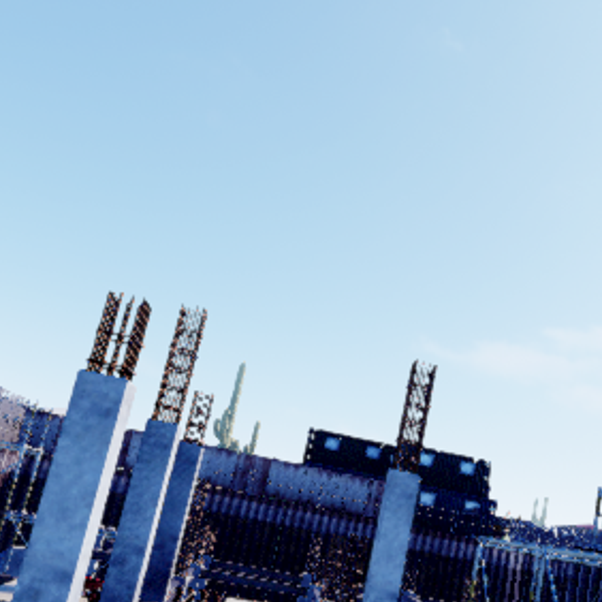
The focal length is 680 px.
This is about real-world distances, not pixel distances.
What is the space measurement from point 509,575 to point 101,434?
33.9 metres

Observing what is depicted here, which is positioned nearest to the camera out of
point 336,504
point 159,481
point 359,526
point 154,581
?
point 159,481

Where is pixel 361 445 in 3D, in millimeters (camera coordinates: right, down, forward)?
(4317, 9995, 45440)

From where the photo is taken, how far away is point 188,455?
1851 centimetres

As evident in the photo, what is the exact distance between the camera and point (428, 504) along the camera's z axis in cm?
3963

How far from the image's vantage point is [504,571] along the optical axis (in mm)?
36351

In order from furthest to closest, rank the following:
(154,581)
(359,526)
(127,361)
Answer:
(359,526) → (154,581) → (127,361)

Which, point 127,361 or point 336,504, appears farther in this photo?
point 336,504

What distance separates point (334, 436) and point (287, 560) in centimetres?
1107

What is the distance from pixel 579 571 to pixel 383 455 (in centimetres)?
3207

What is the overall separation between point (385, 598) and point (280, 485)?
992 inches

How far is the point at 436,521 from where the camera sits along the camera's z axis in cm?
3934

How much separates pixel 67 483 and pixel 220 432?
43.1 meters

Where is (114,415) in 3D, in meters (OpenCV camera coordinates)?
(-2.28, 1.51, 8.91)

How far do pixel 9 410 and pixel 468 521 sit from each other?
26.1 meters

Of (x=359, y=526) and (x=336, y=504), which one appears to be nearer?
(x=359, y=526)

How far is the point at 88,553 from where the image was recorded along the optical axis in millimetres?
8809

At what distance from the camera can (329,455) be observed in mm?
45168

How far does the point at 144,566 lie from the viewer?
13244 mm

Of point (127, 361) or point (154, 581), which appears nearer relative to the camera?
point (127, 361)

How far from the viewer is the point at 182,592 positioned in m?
20.9

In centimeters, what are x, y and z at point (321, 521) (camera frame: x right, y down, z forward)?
(125, 1242, 3684)

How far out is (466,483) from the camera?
1674 inches
